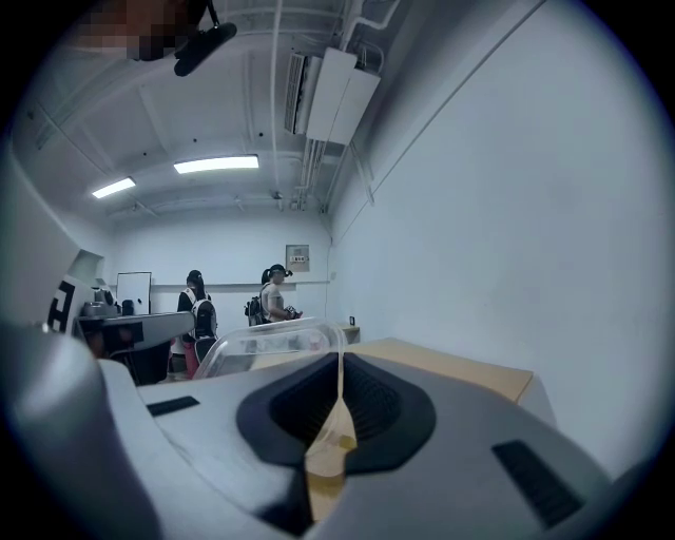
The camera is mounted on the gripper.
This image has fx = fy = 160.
nearest pick (point [242, 243], the table at [454, 365]) - The table at [454, 365].
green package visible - False.
estimated depth of point [478, 237] - 0.61 m.
point [242, 156] depth from viewpoint - 1.56 m.
